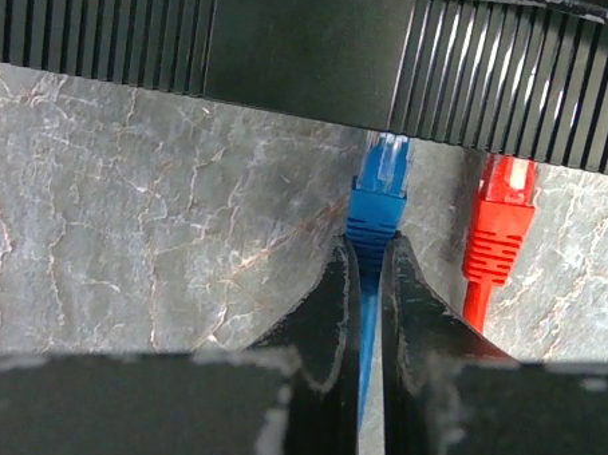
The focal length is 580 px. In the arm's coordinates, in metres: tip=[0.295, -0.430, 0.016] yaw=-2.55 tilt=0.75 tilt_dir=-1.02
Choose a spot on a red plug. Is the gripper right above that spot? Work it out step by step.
Red plug: at (501, 208)
Spot straight below the gripper: (374, 245)
Gap right in the image ≈ 0.030 m
Gap up in the image ≈ 0.012 m
Image right, in the arm's axes = (cos(yaw), sin(yaw)) = (cos(-2.55), sin(-2.55)) = (-0.830, -0.558)
Image up, in the arm's axes = (-sin(yaw), cos(yaw)) = (0.558, -0.830)
Move = gap right · image right + gap up · image up = 0.030 · (-0.830, -0.558) + 0.012 · (0.558, -0.830) = (-0.018, -0.027) m
Goal = tip + move = (0.295, -0.430) + (-0.018, -0.027) = (0.277, -0.457) m
Length of the move = √((-0.018)² + (-0.027)²) = 0.032 m
Lined up (within 0.02 m)? 0.032 ≥ 0.02, so no
